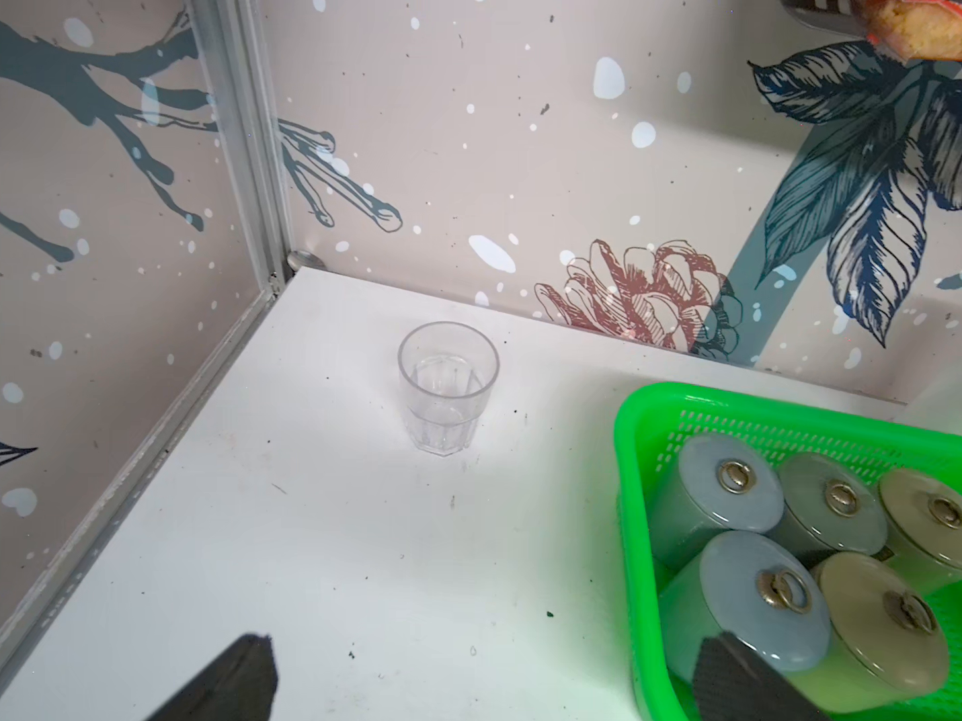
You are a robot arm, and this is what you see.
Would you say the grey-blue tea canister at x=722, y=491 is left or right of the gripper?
right
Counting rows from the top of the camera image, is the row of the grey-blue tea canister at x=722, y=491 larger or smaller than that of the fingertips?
smaller
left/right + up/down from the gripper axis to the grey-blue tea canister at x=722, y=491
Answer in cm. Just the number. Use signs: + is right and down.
16.6, 11.4
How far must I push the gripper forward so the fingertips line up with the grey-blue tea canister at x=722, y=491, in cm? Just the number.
19.4
